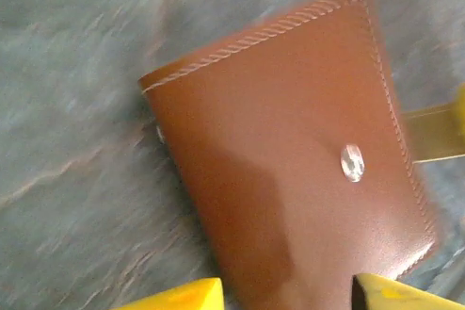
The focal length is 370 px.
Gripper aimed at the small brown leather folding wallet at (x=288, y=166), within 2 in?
Yes.
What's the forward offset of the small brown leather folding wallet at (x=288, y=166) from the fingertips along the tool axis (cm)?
3.6
